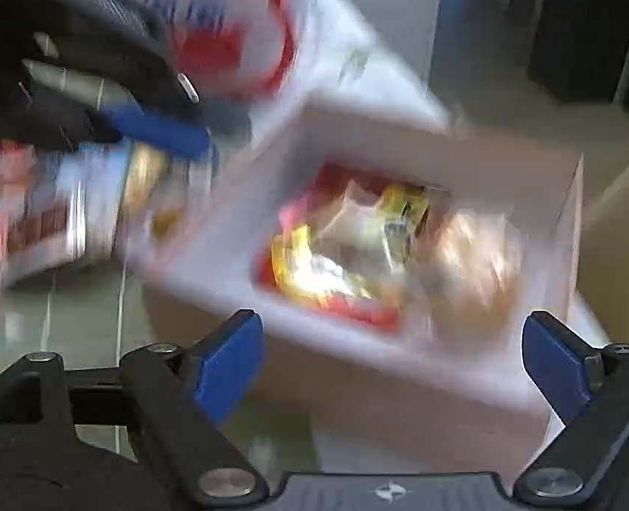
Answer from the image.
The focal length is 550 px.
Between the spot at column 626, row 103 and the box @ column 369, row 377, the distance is 236cm.
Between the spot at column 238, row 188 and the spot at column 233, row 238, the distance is 3cm.
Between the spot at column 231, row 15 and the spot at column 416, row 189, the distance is 21cm.
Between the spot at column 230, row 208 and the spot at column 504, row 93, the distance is 210cm.
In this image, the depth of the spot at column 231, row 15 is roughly 41cm.
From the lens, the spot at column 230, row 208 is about 30cm away.
